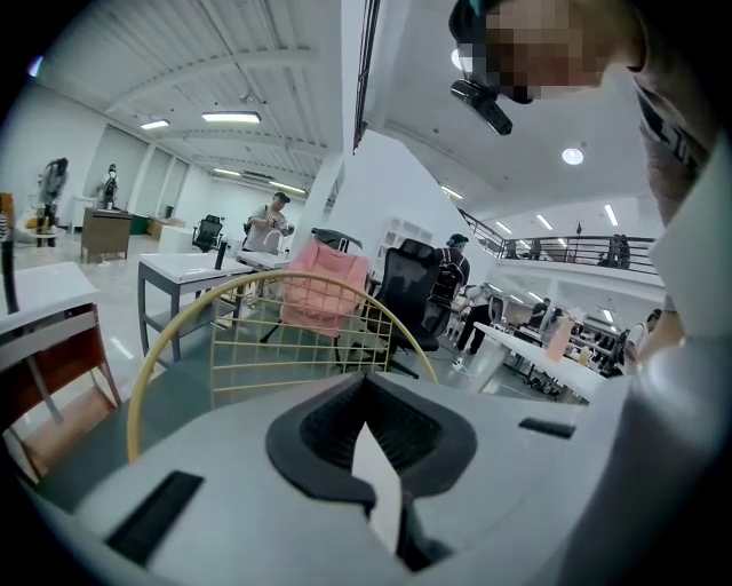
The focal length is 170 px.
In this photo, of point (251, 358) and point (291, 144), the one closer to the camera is point (251, 358).
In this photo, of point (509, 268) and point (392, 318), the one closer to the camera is point (392, 318).
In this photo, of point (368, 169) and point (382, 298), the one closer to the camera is point (382, 298).
